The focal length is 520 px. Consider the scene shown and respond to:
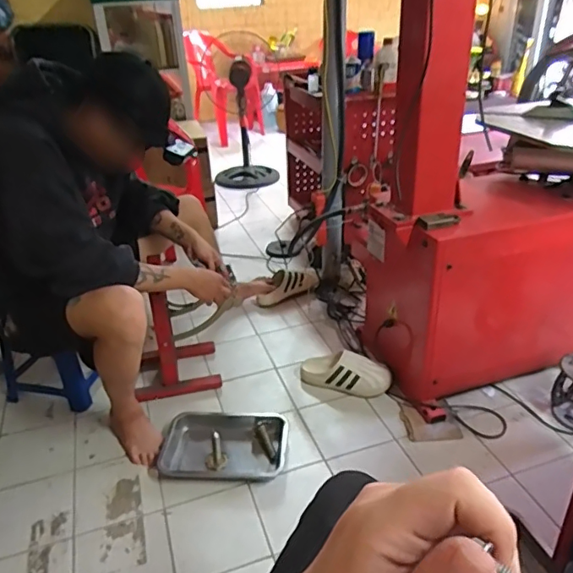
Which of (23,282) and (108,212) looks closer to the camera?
(23,282)

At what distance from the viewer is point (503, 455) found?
127.1cm

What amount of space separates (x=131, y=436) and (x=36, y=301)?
1.355 feet

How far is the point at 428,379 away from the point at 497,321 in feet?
1.328

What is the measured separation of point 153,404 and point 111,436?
0.150m

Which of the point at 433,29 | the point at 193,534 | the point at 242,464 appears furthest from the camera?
the point at 242,464

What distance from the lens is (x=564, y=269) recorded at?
1.412m

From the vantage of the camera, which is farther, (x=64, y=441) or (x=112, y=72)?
(x=64, y=441)

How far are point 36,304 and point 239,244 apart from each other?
127.1 cm

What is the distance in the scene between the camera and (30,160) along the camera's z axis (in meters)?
1.027

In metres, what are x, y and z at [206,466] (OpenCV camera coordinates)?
(-0.193, 0.436, 1.262)

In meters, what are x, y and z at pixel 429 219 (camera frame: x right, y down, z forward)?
(0.332, -0.156, 1.211)

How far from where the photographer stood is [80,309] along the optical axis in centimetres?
108.4

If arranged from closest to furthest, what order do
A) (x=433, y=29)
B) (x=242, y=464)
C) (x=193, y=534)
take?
1. (x=433, y=29)
2. (x=193, y=534)
3. (x=242, y=464)

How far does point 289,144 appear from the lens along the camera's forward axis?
90.86 inches

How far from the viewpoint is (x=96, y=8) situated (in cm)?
211.2

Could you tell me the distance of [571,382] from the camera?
1.382 meters

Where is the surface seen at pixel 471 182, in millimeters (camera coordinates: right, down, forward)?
(517, -292, 1464)

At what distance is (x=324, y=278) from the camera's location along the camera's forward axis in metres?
2.011

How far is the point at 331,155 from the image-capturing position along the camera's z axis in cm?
169.1

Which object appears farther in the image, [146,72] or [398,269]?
[398,269]

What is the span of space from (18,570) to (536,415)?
1258mm

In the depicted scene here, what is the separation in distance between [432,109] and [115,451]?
3.617 feet
